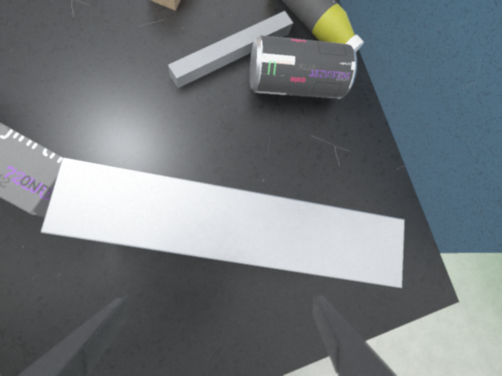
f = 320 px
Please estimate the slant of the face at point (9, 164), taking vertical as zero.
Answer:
90 deg
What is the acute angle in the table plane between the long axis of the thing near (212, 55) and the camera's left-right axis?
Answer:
33 deg
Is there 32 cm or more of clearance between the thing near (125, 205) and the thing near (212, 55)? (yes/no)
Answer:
no
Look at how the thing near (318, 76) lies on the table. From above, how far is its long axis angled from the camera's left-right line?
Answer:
0 deg
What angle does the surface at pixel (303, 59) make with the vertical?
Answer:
75 deg
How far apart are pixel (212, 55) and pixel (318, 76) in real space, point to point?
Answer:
13 cm
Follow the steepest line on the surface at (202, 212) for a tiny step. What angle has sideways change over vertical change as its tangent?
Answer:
90 deg
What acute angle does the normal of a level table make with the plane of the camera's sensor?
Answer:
75 deg
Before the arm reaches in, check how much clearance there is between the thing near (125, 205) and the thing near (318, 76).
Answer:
16 cm
